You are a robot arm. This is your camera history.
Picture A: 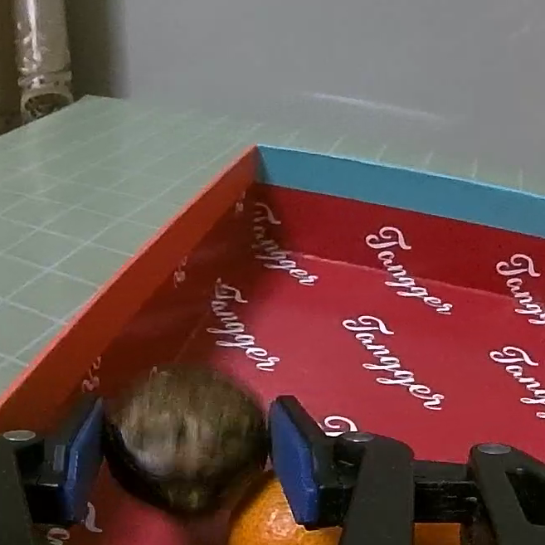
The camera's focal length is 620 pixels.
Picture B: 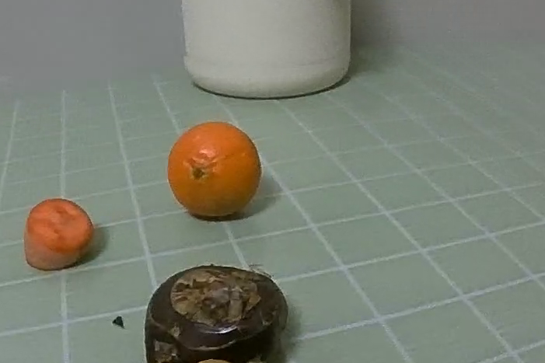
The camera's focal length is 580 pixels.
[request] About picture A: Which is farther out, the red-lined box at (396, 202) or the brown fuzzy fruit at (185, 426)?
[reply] the red-lined box
